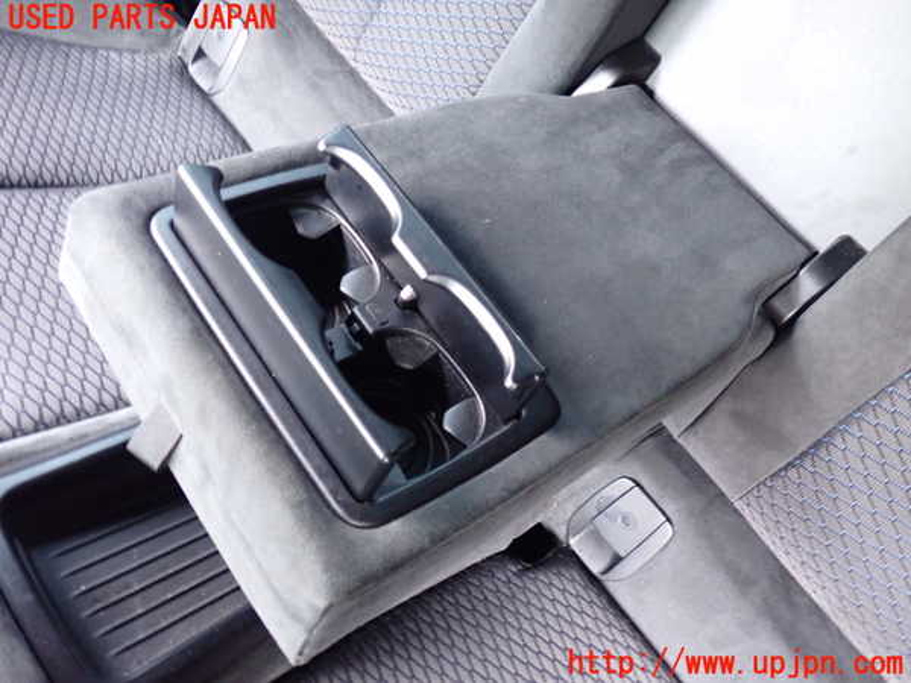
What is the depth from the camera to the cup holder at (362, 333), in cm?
41.1
